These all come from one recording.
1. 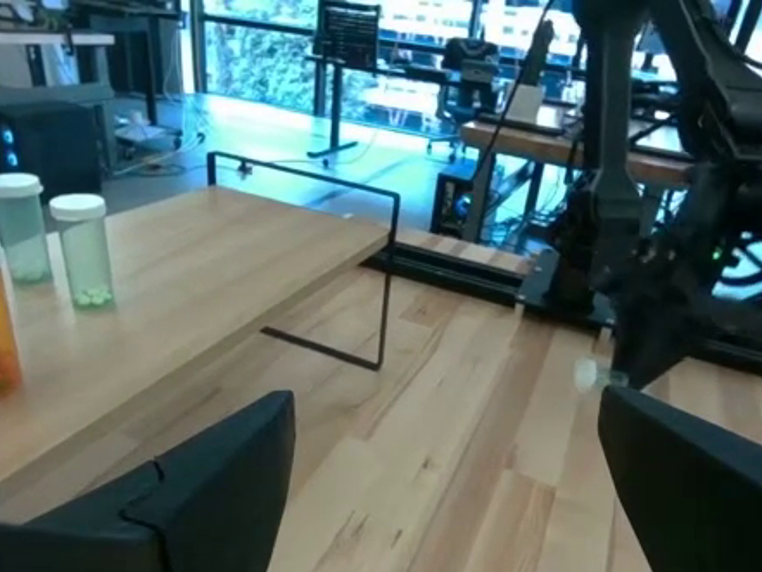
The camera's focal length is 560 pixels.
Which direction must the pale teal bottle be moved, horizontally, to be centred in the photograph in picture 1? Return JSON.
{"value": "right"}

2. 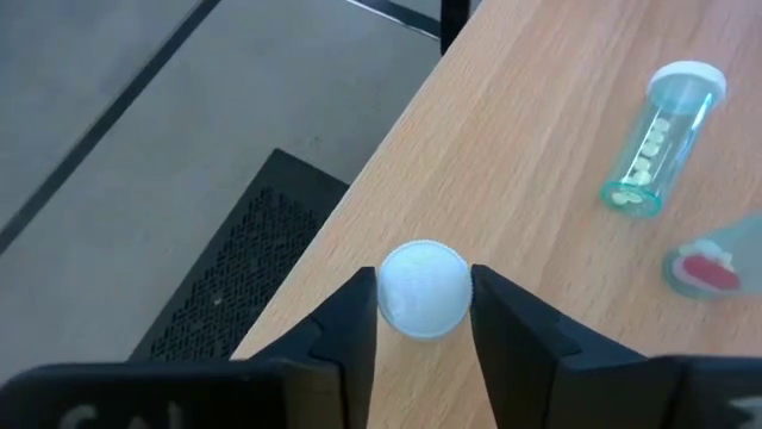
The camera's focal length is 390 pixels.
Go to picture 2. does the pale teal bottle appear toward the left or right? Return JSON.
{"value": "right"}

